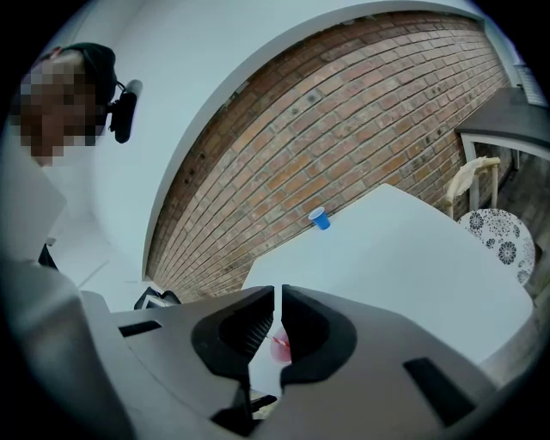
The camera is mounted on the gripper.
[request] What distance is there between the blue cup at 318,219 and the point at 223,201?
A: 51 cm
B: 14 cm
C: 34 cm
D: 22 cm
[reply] A
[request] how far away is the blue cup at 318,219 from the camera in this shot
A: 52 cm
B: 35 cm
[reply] A
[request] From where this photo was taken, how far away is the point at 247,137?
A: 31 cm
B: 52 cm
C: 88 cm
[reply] B
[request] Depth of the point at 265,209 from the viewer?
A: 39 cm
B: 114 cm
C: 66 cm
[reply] C
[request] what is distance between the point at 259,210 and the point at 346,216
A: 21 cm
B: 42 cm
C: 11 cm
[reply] B
